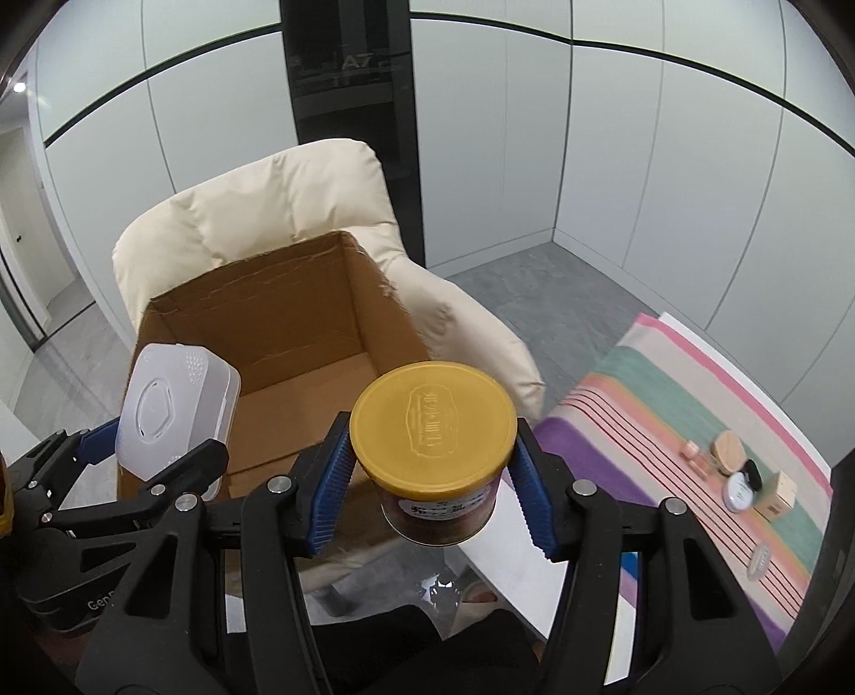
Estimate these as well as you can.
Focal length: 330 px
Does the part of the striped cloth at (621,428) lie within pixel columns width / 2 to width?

yes

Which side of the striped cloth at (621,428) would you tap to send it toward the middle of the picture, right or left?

right

